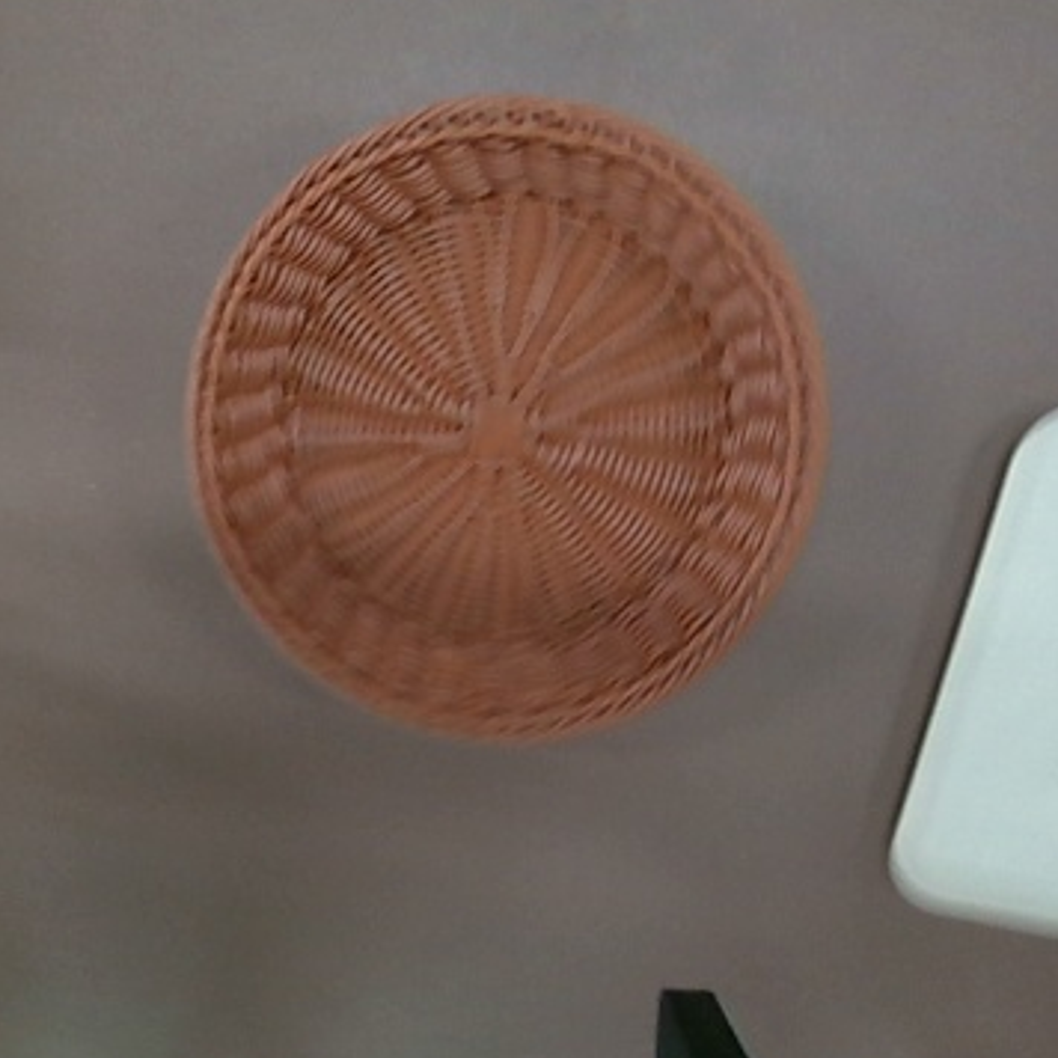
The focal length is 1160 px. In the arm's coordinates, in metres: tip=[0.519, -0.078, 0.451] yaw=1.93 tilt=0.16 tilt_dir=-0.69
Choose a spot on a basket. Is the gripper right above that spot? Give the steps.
Basket: at (509, 417)
Where the gripper would land: (503, 528)
Gap right in the image ≈ 0.002 m
Gap up in the image ≈ 0.057 m
Image right, in the arm's axes = (cos(yaw), sin(yaw)) = (cos(1.93), sin(1.93)) = (-0.352, 0.936)
Image up, in the arm's axes = (-sin(yaw), cos(yaw)) = (-0.936, -0.352)
Move = gap right · image right + gap up · image up = 0.002 · (-0.352, 0.936) + 0.057 · (-0.936, -0.352) = (-0.054, -0.018) m
Goal = tip + move = (0.519, -0.078) + (-0.054, -0.018) = (0.465, -0.096) m
Distance to move = √((-0.054)² + (-0.018)²) = 0.057 m
Lined up (within 0.02 m)? 0.057 ≥ 0.02, so no
